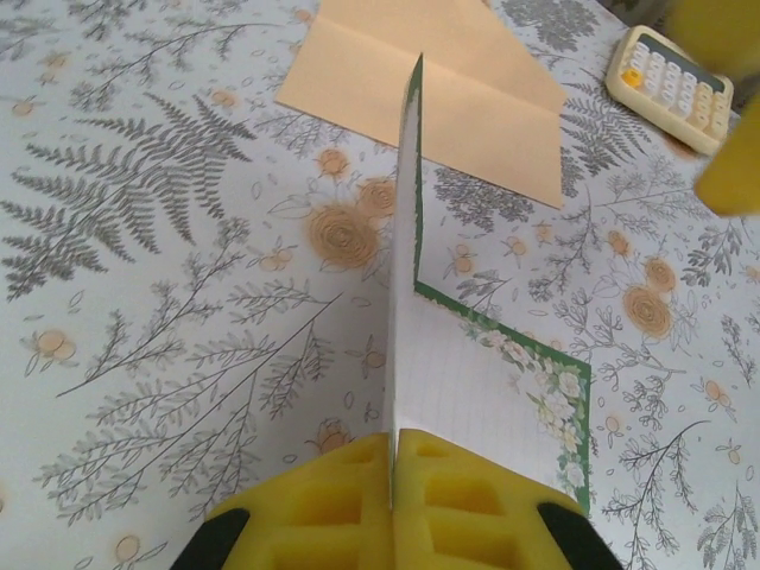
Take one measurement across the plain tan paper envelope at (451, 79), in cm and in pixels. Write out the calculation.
Physical size ≈ 21.9 cm
Endpoints: (311, 27), (558, 119)
Apparent size = √((558 - 311)² + (119 - 27)²) = 264 px
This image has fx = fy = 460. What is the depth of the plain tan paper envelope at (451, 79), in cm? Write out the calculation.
Depth = focal length × physical size / apparent size = 460 × 21.9 / 264 = 38.2 cm
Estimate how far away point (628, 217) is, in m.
0.366
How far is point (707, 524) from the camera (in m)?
0.260
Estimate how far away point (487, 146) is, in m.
0.353
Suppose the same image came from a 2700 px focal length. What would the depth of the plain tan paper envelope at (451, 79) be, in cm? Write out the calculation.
Depth = focal length × physical size / apparent size = 2700 × 21.9 / 264 = 224.0 cm
